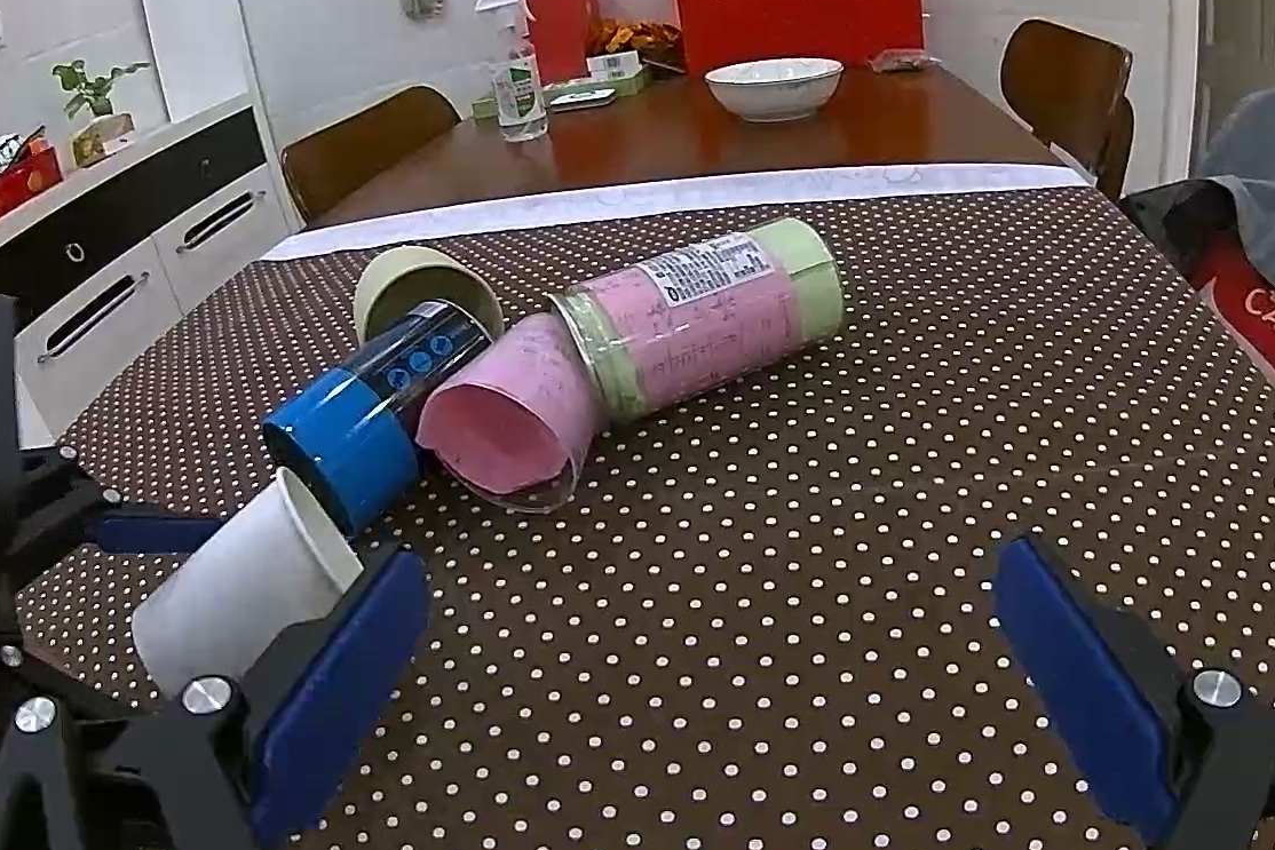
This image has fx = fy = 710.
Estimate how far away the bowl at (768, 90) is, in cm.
83.6
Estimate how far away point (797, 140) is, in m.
0.717
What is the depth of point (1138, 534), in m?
0.228
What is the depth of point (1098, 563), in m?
0.222
